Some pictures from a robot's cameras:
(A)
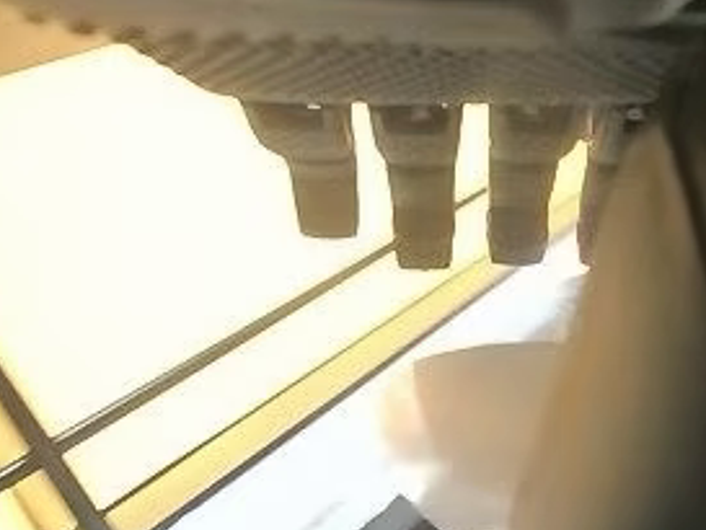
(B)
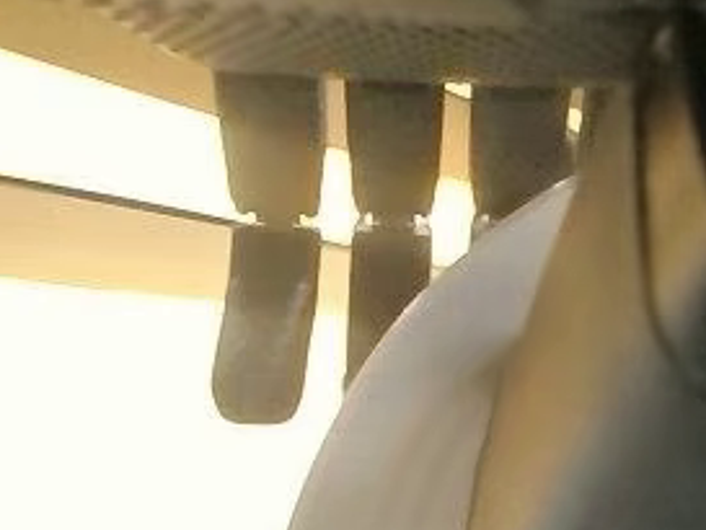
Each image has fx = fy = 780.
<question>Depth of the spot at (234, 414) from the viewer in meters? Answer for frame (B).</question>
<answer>0.147 meters</answer>
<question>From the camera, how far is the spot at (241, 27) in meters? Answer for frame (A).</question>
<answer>0.069 meters</answer>
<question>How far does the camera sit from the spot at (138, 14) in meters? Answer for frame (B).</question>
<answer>0.073 meters</answer>
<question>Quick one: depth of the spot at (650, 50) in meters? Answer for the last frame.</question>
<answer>0.059 meters</answer>
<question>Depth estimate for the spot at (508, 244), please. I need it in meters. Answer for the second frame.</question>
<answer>0.098 meters</answer>
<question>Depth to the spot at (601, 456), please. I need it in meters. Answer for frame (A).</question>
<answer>0.063 meters</answer>
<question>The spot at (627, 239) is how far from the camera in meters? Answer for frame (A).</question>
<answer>0.061 meters</answer>
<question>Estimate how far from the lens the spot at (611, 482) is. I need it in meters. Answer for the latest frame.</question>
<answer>0.061 meters</answer>
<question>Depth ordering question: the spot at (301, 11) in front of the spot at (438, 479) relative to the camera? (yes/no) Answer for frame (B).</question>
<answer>Yes</answer>
